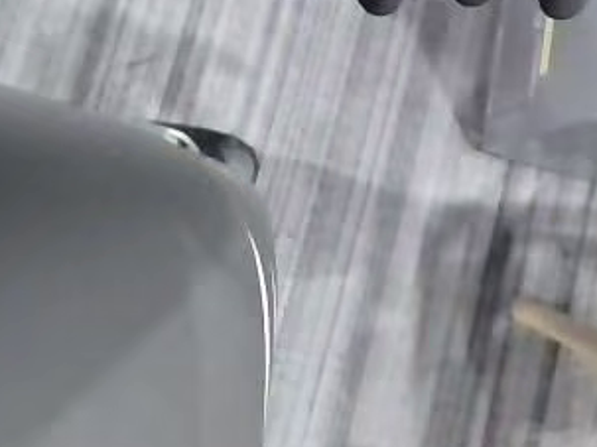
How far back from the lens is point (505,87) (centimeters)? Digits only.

51.2

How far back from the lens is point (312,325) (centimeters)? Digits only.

55.8

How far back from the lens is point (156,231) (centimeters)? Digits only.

18.7

